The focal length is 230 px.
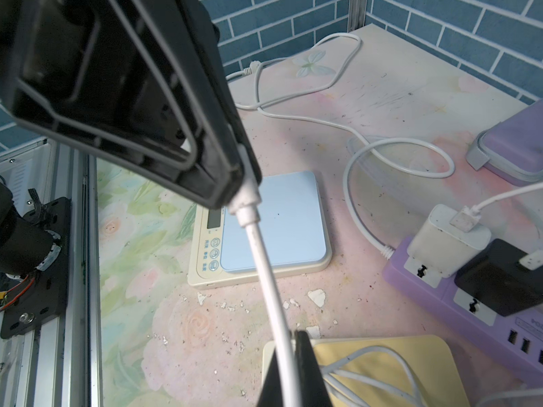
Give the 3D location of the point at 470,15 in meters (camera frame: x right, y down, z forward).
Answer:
(0.352, -0.310, 0.388)

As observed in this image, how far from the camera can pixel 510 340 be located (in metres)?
0.187

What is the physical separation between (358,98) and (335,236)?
0.936ft

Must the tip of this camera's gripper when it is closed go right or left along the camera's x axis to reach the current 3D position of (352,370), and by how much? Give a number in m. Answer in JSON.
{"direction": "right", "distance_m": 0.063}

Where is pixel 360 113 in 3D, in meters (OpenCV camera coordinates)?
(0.167, -0.155, 0.417)

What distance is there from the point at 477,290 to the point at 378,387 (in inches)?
4.87

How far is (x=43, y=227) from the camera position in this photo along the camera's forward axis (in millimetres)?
380

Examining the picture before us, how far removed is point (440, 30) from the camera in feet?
1.451

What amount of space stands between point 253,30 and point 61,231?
52.4 cm

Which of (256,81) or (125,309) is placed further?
(256,81)

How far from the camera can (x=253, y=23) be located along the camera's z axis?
0.535 m

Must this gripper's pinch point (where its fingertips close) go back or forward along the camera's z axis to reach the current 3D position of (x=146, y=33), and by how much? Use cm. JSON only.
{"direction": "back", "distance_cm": 2.5}

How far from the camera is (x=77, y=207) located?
15.89 inches

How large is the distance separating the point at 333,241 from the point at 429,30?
19.04 inches

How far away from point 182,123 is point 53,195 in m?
0.503

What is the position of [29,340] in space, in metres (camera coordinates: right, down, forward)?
(-0.295, 0.157, 0.298)

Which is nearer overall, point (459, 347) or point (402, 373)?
point (402, 373)

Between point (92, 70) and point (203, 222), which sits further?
point (203, 222)

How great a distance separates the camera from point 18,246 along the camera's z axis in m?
0.311

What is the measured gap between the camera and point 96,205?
409 millimetres

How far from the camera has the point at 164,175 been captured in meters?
0.080

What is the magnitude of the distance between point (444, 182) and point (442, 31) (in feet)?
1.086

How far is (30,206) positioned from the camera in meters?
0.423

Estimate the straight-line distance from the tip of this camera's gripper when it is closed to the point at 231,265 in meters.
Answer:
0.184

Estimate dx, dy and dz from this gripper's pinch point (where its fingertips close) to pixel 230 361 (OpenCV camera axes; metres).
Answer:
(-0.050, 0.105, 0.152)

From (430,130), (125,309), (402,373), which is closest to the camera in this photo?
(402,373)

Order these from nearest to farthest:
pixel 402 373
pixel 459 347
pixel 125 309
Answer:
pixel 402 373 → pixel 459 347 → pixel 125 309
